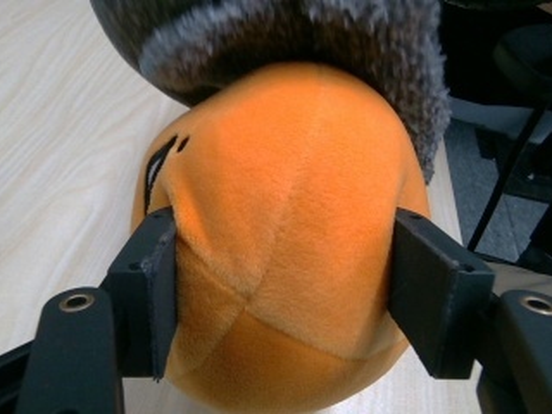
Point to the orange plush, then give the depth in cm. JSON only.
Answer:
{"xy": [288, 199], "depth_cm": 8.0}

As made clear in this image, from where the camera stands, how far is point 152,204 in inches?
4.00

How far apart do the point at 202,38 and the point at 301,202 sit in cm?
7.1

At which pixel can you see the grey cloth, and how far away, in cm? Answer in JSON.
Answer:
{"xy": [297, 35], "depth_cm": 11.7}

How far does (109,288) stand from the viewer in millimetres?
68

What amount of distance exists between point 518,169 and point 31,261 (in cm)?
147.6

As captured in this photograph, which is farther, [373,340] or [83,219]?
[83,219]

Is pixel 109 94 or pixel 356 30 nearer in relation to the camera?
pixel 356 30

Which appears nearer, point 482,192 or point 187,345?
point 187,345

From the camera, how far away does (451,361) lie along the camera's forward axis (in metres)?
0.076

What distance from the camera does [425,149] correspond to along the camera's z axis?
14.1 centimetres

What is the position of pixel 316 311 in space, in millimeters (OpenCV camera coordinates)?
(9, 22, 81)

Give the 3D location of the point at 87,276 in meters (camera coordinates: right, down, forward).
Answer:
(-0.102, 0.038, 0.195)

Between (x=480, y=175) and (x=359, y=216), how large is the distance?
4.626 feet

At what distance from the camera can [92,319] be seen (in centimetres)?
5.9

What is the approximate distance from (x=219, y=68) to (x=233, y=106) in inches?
1.76

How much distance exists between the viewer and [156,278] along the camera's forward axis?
0.070m

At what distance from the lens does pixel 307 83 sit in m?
0.091

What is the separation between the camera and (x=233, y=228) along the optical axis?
8.1 cm
